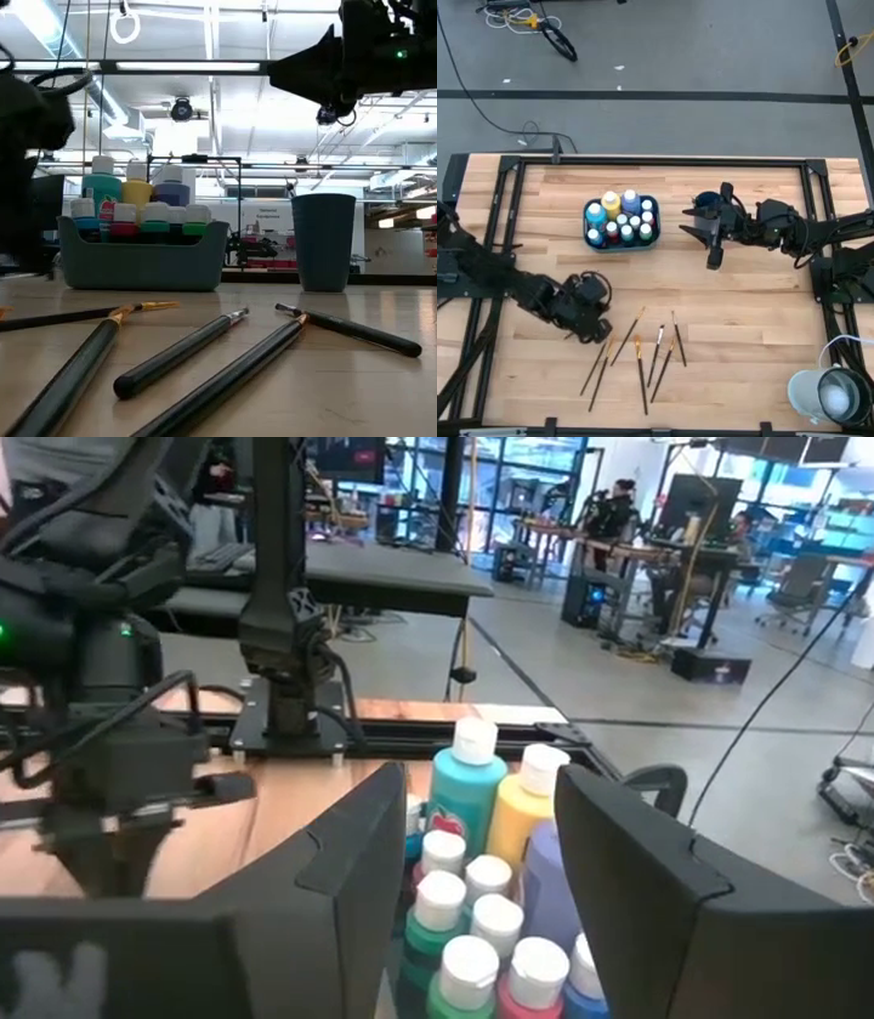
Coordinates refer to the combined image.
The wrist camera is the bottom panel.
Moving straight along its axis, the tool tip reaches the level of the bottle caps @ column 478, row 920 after 12.7 centimeters.
